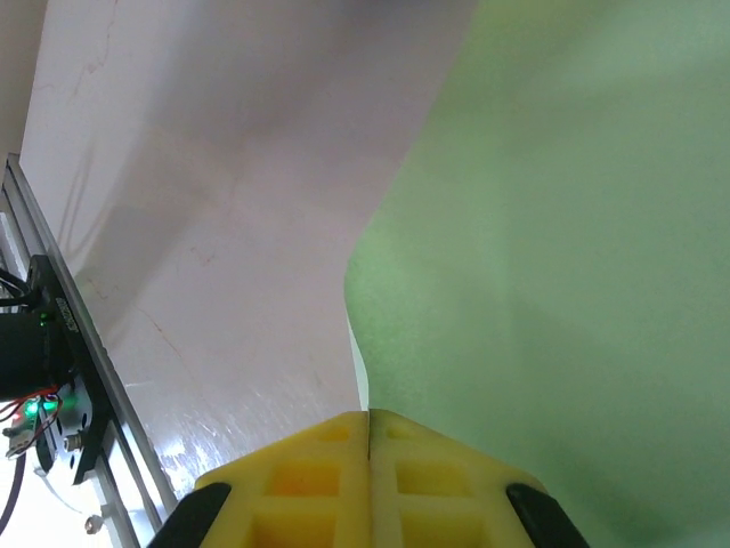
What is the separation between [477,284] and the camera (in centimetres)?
11.3

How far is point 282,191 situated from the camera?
168 mm

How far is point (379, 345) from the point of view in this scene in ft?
0.436

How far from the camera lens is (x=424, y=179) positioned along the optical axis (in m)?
0.125

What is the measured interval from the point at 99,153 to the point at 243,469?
314 mm

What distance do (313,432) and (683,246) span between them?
0.078 metres

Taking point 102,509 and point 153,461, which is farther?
point 102,509

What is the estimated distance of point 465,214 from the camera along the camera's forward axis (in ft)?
0.380

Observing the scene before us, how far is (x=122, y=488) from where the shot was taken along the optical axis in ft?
0.839

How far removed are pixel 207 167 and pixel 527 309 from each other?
0.163 m

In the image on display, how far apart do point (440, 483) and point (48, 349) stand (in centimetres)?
33.2

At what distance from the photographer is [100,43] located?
32.2cm

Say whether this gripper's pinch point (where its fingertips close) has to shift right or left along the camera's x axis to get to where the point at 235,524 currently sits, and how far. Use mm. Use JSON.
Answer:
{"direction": "left", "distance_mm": 17}

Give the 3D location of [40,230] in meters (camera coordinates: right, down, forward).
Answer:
(-0.299, -0.041, 0.412)

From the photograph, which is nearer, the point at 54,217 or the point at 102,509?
the point at 102,509

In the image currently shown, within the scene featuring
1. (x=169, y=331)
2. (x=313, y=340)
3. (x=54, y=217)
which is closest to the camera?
(x=313, y=340)

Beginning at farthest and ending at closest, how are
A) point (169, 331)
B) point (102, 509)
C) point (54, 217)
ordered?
point (54, 217) > point (102, 509) > point (169, 331)

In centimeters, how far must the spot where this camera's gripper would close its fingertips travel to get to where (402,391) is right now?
3.4

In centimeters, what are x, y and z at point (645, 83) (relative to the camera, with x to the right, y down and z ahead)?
(5.7, -3.9, 9.0)

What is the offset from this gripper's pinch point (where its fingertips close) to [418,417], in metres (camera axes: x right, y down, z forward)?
(0.014, 0.006, 0.029)

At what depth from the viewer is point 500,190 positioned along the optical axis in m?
0.110

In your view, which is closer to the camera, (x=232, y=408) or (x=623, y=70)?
(x=623, y=70)

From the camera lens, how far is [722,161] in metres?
0.081

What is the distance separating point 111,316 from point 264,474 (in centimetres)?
25.6

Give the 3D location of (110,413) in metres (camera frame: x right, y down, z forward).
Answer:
(-0.156, 0.086, 0.275)

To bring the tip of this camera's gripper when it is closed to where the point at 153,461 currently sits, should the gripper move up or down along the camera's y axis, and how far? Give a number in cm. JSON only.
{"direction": "down", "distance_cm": 6.4}

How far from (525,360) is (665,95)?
2.43 inches
